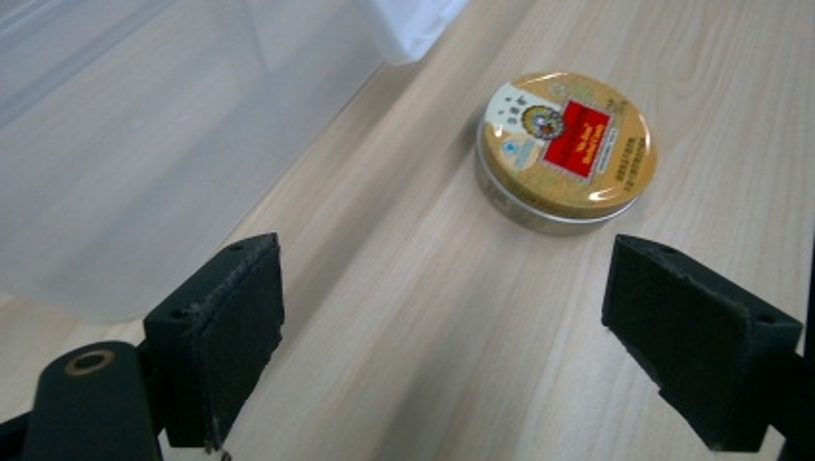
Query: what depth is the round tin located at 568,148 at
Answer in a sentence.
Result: From the lens, the round tin located at 568,148 is about 16.3 cm away.
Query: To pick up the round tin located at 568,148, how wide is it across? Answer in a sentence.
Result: The physical width of the round tin located at 568,148 comes out to 7.0 cm.
